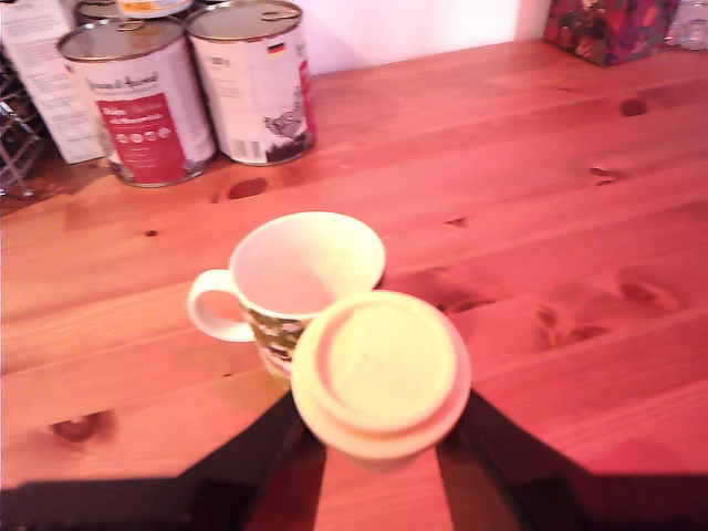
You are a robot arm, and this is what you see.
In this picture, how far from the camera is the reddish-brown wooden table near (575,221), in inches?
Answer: About 15.7 inches
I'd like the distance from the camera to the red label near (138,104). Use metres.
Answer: About 0.411 metres
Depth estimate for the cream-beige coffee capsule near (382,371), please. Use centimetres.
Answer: About 9.4 centimetres
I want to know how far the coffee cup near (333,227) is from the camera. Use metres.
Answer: About 0.265 metres
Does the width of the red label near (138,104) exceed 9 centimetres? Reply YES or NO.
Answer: NO
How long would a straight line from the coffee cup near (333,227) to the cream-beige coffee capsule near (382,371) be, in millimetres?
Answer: About 177 millimetres
